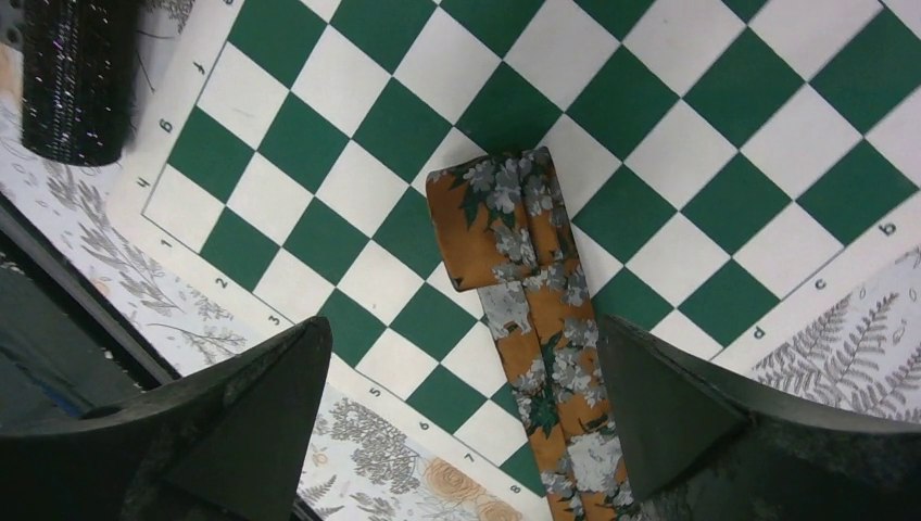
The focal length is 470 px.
Prompt: How far do I need to slide sideways to line up with the chessboard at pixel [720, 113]?
Response: 4.6 inches to the right

Prompt: Tell me whether the jaws would still fall short of the chessboard once pushed 8 inches along their axis.
Response: no

